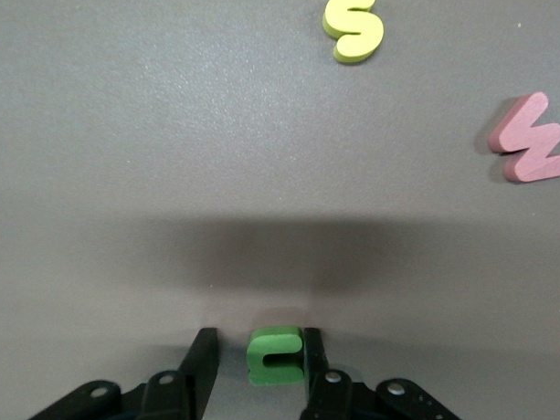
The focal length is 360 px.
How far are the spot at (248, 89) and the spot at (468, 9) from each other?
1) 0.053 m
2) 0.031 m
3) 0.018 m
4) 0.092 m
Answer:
4)
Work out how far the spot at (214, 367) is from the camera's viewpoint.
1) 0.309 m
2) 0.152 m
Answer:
2)
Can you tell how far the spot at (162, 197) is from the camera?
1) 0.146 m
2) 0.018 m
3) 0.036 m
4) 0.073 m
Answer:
1)
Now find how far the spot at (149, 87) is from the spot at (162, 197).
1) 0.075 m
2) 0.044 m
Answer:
2)
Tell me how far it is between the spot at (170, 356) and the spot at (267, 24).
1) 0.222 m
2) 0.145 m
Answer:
2)
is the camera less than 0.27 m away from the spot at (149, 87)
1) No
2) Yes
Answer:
2)
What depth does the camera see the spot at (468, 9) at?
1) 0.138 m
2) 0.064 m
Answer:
1)
